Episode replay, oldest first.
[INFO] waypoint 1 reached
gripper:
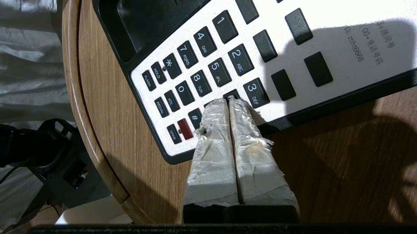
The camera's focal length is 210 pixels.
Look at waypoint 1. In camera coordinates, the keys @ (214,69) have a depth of 0.132 m.
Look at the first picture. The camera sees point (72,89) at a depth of 0.248 m.
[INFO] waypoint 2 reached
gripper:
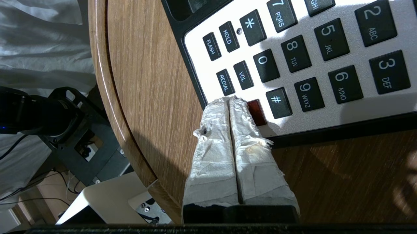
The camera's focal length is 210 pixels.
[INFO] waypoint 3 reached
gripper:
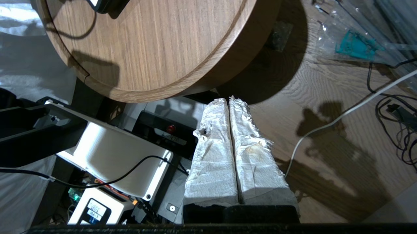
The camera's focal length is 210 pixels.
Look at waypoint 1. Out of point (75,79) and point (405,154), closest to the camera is point (405,154).
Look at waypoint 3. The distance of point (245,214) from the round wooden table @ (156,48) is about 0.270 m.
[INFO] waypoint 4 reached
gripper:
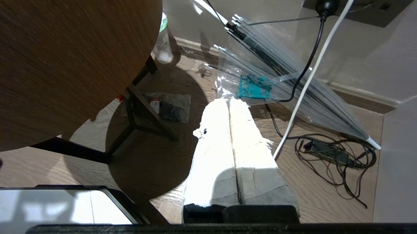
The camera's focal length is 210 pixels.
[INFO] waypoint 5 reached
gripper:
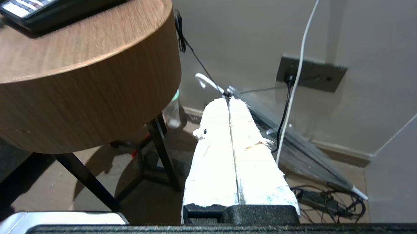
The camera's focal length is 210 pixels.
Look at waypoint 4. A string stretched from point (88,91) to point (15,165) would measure 0.711 m.
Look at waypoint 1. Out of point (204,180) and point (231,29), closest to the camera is point (204,180).
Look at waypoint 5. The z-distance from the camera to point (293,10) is 0.491 m.
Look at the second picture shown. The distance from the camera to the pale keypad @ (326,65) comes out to 0.090 m.
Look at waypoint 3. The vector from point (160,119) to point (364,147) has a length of 0.722 m.
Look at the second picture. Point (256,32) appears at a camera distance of 0.103 m.
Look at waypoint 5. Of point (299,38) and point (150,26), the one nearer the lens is point (150,26).
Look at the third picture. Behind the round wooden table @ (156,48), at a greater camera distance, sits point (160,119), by 0.462 m.
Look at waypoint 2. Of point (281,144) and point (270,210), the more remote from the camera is point (281,144).
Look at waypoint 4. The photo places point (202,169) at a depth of 0.081 m.
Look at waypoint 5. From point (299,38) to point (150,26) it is 0.389 m.
